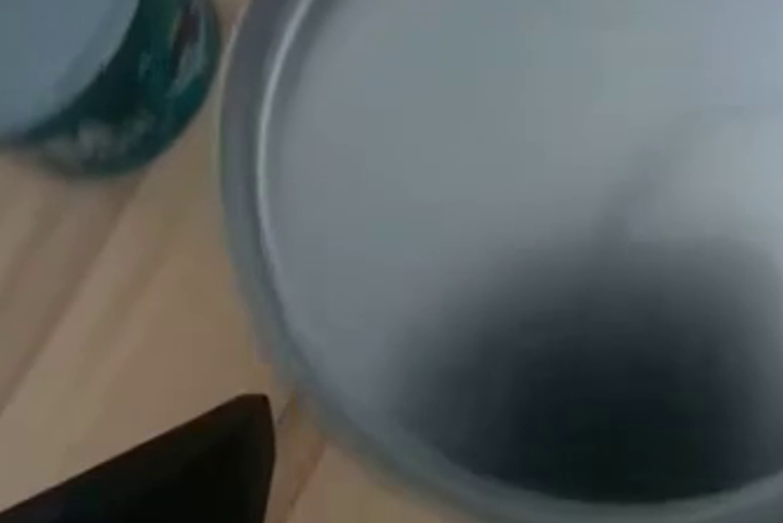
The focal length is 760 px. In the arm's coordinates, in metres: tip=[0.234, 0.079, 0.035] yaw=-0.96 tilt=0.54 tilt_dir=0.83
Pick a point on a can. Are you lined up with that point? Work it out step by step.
Can: pixel (26, 12)
Where the gripper would land: (553, 442)
Offset right in the picture ~ -0.105 m
Offset up in the picture ~ 0.085 m
Picture right, in the arm's axes = (cos(yaw), sin(yaw)) = (cos(-0.96), sin(-0.96)) = (0.574, -0.819)
Picture up, in the arm's axes = (-sin(yaw), cos(yaw)) = (0.819, 0.574)
Move = offset right * picture right + offset up * picture up = -0.105 * (0.574, -0.819) + 0.085 * (0.819, 0.574) = (0.009, 0.135) m
Goal = tip + move = (0.234, 0.079) + (0.009, 0.135) = (0.243, 0.214) m
Distance to move = sqrt(0.009**2 + 0.135**2) = 0.135 m
Lined up (within 0.02 m)? 0.135 >= 0.02, so no
